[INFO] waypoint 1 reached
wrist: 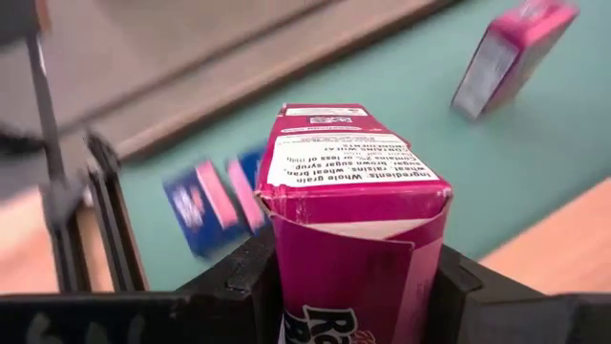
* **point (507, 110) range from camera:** 0.40 meters
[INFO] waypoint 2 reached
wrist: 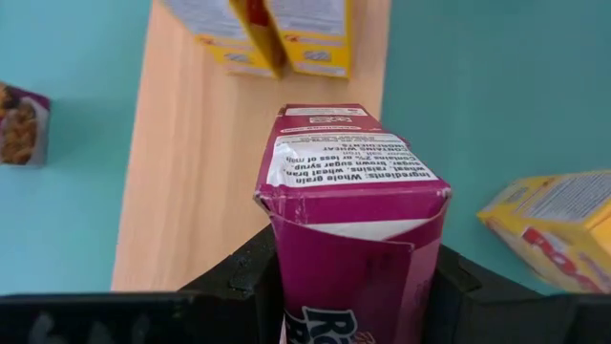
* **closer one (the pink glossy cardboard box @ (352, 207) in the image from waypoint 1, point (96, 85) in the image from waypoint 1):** the pink glossy cardboard box @ (352, 207) in the image from waypoint 1
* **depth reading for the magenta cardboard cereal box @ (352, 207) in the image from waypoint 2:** 0.06 meters
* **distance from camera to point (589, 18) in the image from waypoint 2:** 0.27 meters
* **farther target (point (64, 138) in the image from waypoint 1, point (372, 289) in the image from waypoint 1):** point (64, 138) in the image from waypoint 1
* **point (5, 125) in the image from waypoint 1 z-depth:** 1.43 meters
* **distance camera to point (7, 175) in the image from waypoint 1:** 1.30 meters
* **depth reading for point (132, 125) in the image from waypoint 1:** 1.34 meters
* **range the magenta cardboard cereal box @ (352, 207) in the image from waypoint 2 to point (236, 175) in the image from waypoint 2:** 0.20 meters
